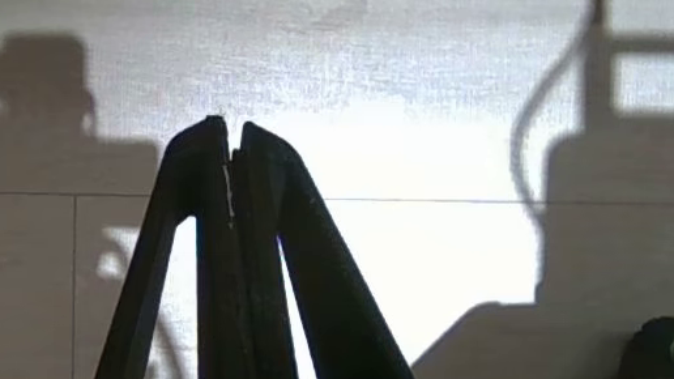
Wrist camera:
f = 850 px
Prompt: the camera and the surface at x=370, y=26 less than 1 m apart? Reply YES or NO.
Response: YES

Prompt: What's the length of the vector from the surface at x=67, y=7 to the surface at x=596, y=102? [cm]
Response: 38.4 cm

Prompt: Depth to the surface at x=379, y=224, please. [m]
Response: 0.633 m

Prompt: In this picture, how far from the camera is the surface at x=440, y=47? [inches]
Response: 25.1 in

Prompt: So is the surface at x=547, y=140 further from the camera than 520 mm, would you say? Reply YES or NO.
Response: YES

